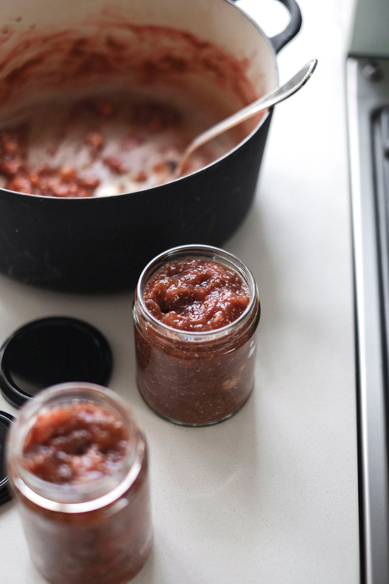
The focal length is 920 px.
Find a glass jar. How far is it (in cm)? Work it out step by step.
Pixel: (195, 356)
Edge pixels: (193, 424), (199, 245)
Apparent span = √((199 - 193)² + (424 - 245)²) = 179 px
Physical span ≈ 10.6 cm
Distance from the camera = focal length · physical span / apparent span = 920 · 10.6 / 179 = 54.5 cm
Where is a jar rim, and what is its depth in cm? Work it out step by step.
Pixel: (71, 492)
Edge pixels: (71, 382), (71, 511)
Apparent span = 511 - 382 = 129 px
Physical span ≈ 6.4 cm
Distance from the camera = focal length · physical span / apparent span = 920 · 6.4 / 129 = 45.6 cm
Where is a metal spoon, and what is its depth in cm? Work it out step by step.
Pixel: (249, 111)
Edge pixels: (173, 172), (316, 65)
Apparent span = √((316 - 173)² + (172 - 65)²) = 179 px
Physical span ≈ 11.8 cm
Distance from the camera = focal length · physical span / apparent span = 920 · 11.8 / 179 = 60.6 cm
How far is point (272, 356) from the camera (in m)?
0.62
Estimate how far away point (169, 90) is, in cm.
77.7
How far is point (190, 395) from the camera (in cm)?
55.2
